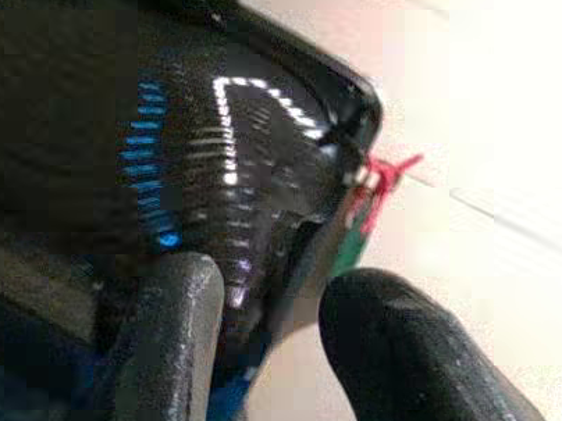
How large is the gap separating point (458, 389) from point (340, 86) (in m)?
0.525

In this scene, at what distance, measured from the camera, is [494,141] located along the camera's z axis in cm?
98.0

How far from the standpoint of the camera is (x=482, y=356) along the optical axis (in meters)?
0.072

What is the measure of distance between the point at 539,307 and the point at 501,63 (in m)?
0.413

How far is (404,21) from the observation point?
1.002 metres

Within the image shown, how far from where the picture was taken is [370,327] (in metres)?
0.083

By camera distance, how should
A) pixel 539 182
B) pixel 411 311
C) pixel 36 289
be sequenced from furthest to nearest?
pixel 539 182, pixel 36 289, pixel 411 311

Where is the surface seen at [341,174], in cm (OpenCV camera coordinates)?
(5.6, -3.5, 55.8)

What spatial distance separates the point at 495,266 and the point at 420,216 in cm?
14.3

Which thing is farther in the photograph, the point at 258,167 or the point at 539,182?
the point at 539,182

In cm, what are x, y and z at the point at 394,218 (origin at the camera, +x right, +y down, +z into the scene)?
(18.0, 1.4, 93.6)

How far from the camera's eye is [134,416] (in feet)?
0.190

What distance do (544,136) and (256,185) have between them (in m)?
0.680

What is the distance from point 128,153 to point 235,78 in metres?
0.121

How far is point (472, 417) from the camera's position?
6.3 centimetres

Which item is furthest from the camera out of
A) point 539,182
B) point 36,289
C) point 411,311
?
point 539,182

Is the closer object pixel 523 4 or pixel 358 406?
pixel 358 406

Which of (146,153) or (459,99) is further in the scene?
(459,99)

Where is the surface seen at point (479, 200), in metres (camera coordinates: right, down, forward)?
(0.319, -0.015, 0.955)

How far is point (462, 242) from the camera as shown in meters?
0.937

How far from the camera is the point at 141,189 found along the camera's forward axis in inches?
18.37

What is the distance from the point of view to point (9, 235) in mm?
465

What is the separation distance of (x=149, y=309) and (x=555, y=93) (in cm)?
105.9
